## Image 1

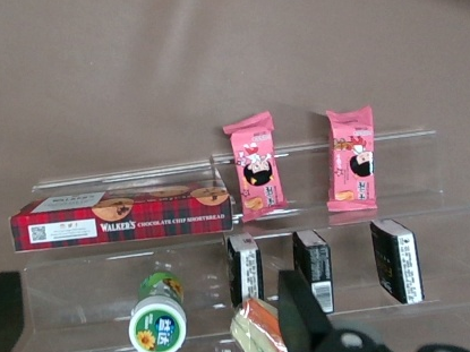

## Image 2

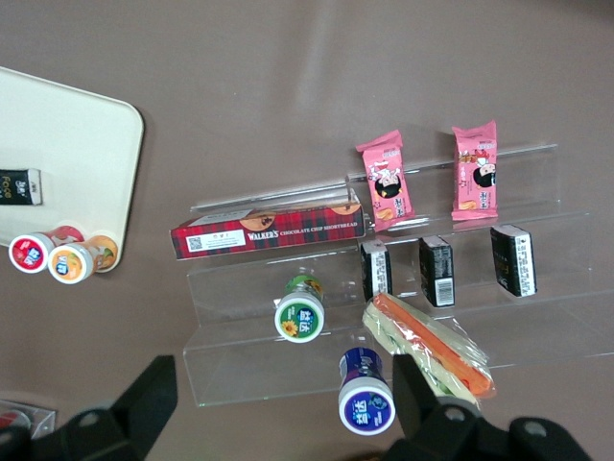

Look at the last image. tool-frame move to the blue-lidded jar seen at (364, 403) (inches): right 2.4, down 5.4 and forward 7.2
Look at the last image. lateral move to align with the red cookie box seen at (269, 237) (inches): left 1.7
